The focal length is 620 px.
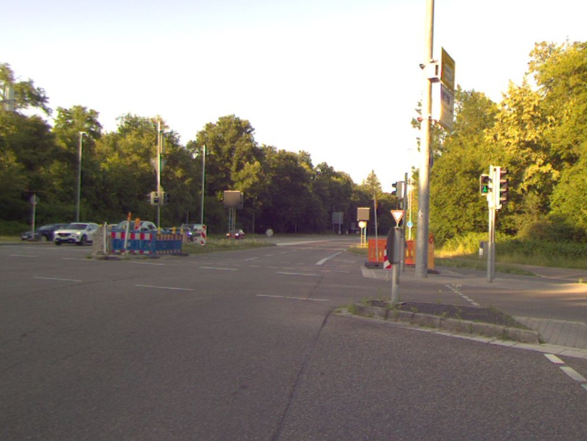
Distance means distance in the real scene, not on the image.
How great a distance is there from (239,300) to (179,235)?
24.2m

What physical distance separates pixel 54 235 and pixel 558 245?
30.8 metres

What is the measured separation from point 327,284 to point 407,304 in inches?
206

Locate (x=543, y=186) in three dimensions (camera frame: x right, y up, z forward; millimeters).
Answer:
(20000, 2613, 47673)

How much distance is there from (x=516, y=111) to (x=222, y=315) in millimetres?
49463

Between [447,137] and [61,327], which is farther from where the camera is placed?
[447,137]

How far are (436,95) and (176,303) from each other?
1202 cm

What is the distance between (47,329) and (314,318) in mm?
3412

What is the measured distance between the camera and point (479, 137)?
161 ft

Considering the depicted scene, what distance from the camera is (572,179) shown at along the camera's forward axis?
35831 millimetres

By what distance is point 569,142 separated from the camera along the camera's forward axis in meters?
42.9

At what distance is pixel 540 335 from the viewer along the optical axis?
7850 millimetres

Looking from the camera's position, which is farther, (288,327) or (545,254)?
(545,254)

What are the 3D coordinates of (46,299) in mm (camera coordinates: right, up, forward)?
(-3909, -1221, 10320)

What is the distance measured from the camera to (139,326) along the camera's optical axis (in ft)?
26.2

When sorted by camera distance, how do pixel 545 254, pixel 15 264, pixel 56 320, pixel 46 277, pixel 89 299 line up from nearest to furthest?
pixel 56 320, pixel 89 299, pixel 46 277, pixel 15 264, pixel 545 254

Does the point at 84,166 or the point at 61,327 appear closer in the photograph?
the point at 61,327

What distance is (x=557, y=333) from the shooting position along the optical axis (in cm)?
794

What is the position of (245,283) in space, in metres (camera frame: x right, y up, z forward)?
(-1.03, -1.34, 13.73)

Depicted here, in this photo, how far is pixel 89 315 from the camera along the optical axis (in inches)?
347

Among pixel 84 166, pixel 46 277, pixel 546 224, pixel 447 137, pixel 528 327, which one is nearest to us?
pixel 528 327

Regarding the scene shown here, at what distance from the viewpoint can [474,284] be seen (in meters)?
15.9

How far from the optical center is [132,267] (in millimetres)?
17943
